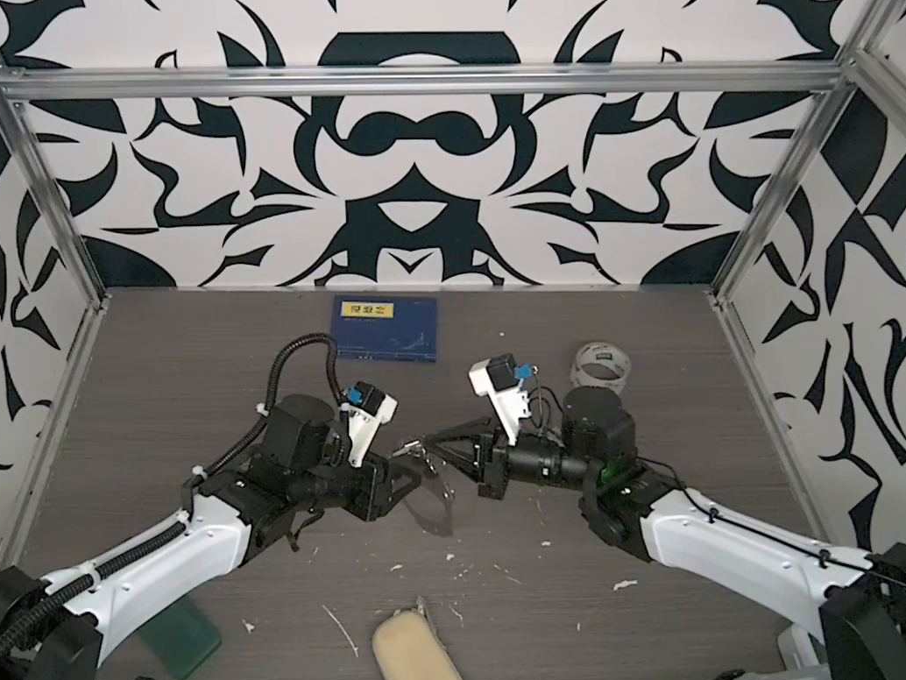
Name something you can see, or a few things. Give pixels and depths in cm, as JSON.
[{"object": "green translucent plastic case", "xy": [185, 638], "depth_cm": 83.1}, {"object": "clear tape roll", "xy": [592, 364], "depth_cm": 112.2}]
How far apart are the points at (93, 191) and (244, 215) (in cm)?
24.7
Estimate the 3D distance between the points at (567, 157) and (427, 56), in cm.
29.0
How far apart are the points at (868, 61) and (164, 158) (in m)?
1.02
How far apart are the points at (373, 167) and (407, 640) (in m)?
0.71
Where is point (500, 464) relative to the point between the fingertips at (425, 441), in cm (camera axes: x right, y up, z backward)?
7.4, -1.5, 7.8
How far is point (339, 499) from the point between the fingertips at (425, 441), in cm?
12.1
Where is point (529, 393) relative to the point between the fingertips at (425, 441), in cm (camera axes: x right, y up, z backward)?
11.0, 5.8, 5.4
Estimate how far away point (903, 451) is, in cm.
85.6
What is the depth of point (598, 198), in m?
1.13
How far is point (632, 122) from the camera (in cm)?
102.6
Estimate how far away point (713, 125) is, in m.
1.02
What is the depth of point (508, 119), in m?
1.02
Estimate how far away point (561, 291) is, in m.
1.23
